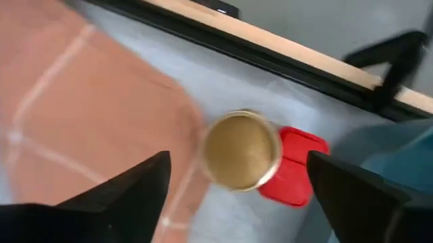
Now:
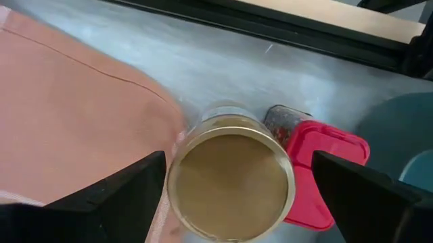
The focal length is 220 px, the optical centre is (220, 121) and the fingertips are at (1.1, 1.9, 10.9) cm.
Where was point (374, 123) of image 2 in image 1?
[348, 145]
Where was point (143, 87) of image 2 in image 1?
[179, 94]
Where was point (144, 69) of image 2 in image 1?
[182, 83]
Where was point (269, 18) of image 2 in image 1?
[275, 58]
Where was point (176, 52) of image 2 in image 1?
[207, 73]
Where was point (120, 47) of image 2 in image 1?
[166, 64]
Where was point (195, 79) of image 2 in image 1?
[217, 95]
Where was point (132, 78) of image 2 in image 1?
[172, 87]
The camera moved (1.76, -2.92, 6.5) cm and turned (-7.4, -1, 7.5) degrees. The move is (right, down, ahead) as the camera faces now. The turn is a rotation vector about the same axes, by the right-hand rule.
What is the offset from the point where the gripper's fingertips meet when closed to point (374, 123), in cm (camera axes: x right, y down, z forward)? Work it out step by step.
In image 1: (348, 145)
Lens distortion: small
With the camera's turn undone = (348, 145) rotated by (7.4, 1, -7.5) degrees = (353, 99)
Parallax in y = 99 - 123 = -24 px
Pixels from centre = 99 - 121 = -22 px
Depth = (focal length · move down - pixels from centre · move ahead) / parallax = (220 · (-2.92) - (-22) · 6.5) / (-24) = (-642.4 - (-143)) / (-24) = -499.4 / (-24) = 20.8 cm
Right of the camera ≈ 14.8 cm
Down from the camera ≈ 0.1 cm
From the fingertips = (right, down, depth) - fingertips = (14.8, 0.1, 20.8) - (1.1, 1.9, 10.9) = (13.7, -1.8, 9.9) cm
If I closed now, would that point be between the fingertips? no
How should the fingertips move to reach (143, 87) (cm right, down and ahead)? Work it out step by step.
In image 1: (179, 94)
Lens distortion: small
With the camera's turn undone = (179, 94) rotated by (7.4, 1, -7.5) degrees = (177, 70)
Parallax in x = 177 - 143 = 34 px
Pixels from centre = 177 - 220 = -43 px
Depth = (focal length · move right - pixels from centre · move ahead) / parallax = (220 · 1.76 - (-43) · 6.5) / 34 = (387.2 - (-279.5)) / 34 = 666.7 / 34 = 19.6 cm
Right of the camera = (x - centre x) · depth / focal length = (143 - 220) · 19.6 / 220 = -6.9 cm
Down from the camera = (y - centre y) · depth / focal length = (87 - 121) · 19.6 / 220 = -3.0 cm
From the fingertips = (right, down, depth) - fingertips = (-6.9, -3.0, 19.6) - (1.1, 1.9, 10.9) = (-8.0, -4.9, 8.7) cm
If I closed now, would that point be between the fingertips? no
